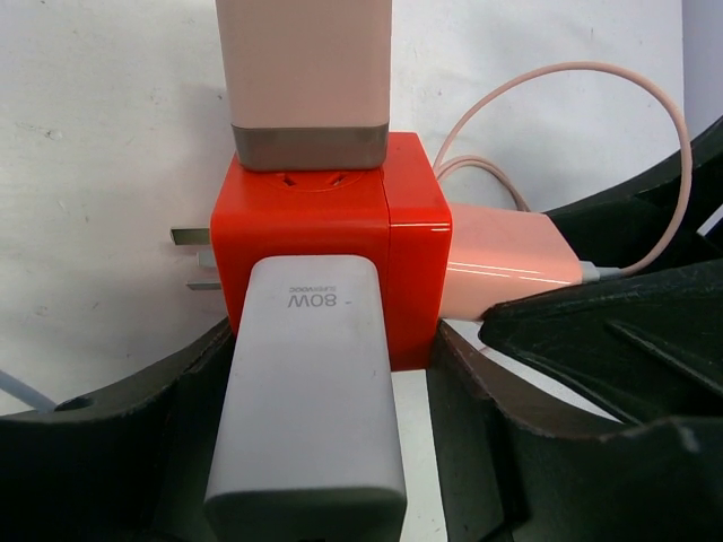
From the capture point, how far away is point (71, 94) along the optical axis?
5.45 inches

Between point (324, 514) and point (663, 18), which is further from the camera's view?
point (663, 18)

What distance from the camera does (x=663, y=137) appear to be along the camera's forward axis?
50.1 centimetres

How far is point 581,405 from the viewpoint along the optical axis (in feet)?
0.25

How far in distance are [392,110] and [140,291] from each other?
0.492 ft

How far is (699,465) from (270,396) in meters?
0.06

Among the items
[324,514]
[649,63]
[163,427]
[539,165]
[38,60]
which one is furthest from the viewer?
[649,63]

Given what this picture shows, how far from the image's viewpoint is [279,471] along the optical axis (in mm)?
71

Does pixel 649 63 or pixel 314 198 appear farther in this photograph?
pixel 649 63

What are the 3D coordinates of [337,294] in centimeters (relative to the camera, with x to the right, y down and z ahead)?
(-0.5, 0.5, 9.9)

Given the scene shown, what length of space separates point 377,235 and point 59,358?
10.9 cm

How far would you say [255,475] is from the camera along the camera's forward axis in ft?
0.23

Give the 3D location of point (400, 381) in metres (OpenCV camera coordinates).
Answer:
(0.021, 0.056, 0.233)

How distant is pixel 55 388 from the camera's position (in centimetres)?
13.6

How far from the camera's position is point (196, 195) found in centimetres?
16.4

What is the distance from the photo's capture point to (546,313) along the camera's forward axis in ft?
0.42

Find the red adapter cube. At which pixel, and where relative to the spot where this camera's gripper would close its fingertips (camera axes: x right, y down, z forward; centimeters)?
(340, 220), offset (0.1, -3.0, -4.4)

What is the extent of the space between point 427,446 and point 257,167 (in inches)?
7.49
